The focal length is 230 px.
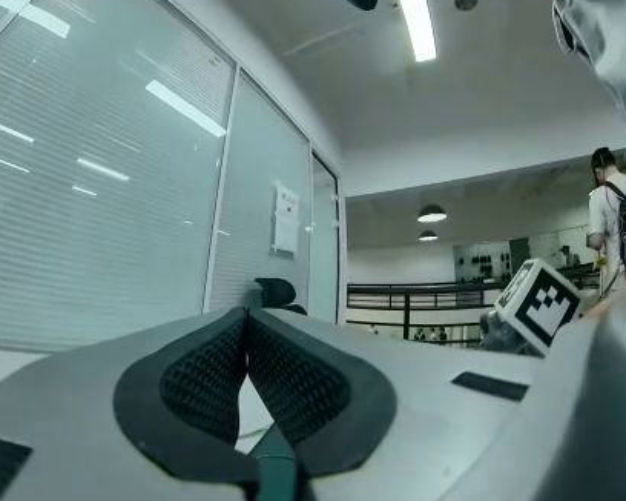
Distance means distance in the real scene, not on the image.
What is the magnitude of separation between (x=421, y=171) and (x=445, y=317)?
196.3 cm

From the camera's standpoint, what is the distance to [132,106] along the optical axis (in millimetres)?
622

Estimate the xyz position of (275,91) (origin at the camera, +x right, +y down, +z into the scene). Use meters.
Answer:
(-0.264, -1.376, 1.701)

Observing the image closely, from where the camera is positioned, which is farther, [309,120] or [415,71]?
[415,71]

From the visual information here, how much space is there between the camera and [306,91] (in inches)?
93.92

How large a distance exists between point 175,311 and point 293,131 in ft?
6.08

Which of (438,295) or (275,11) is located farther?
(438,295)

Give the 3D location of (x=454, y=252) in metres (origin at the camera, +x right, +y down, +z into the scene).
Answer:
(4.024, 0.191, 6.553)

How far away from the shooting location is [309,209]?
87.08 inches

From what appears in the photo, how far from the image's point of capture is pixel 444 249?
6.66 metres

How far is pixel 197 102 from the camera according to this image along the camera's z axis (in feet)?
3.07

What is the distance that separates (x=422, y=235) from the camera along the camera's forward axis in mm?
6315

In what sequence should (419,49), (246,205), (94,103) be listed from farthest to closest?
(419,49) > (246,205) > (94,103)

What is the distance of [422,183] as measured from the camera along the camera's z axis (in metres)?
3.06

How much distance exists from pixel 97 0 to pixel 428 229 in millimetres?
7587

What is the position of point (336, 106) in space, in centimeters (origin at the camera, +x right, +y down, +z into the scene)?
(51.4, -235.9, 349.5)

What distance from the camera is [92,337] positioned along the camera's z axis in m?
0.56

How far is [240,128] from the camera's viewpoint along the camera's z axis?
127.1cm

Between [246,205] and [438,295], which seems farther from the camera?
[438,295]

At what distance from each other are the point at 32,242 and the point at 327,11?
3239 millimetres

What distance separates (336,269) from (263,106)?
2.20 m

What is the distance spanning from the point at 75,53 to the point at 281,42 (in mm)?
2265

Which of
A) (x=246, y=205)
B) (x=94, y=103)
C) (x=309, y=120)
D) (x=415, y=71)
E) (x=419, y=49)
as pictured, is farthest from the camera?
(x=415, y=71)
